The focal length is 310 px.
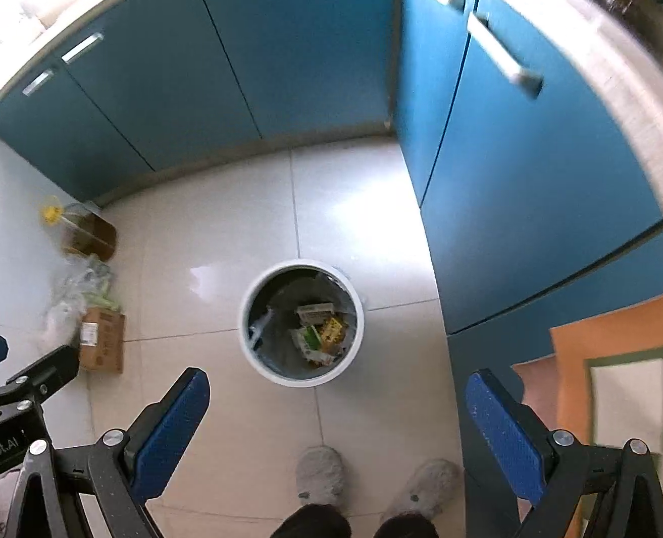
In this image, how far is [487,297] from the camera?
43.3cm

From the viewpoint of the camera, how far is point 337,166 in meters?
0.96

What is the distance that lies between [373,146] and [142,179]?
2.766 ft

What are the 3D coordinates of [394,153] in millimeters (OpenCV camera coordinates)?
(204, -380, 953)

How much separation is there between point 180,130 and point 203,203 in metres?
0.28

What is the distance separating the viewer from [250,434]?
0.74 m

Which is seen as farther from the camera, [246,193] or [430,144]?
[246,193]

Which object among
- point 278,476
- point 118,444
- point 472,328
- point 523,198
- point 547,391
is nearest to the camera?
point 118,444

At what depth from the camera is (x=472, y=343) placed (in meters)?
0.51

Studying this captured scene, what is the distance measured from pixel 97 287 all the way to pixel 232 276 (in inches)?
19.09

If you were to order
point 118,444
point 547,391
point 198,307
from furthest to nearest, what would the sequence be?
point 198,307 > point 547,391 > point 118,444

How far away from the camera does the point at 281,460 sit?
0.71 meters

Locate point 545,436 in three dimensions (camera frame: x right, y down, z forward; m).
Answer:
(0.061, 0.048, 0.064)

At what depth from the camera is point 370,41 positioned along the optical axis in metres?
0.60

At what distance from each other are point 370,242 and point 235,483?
80.6 centimetres

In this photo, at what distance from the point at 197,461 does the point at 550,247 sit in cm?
97.6

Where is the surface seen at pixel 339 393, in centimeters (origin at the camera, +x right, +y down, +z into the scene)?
(2.0, 31.9, 75.8)

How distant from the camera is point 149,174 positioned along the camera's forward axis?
0.95 metres

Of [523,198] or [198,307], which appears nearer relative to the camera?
[523,198]

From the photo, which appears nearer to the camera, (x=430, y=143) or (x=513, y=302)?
(x=513, y=302)

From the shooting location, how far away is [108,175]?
87.9cm

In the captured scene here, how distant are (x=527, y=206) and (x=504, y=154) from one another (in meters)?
0.07

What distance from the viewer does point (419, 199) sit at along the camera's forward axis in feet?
2.50
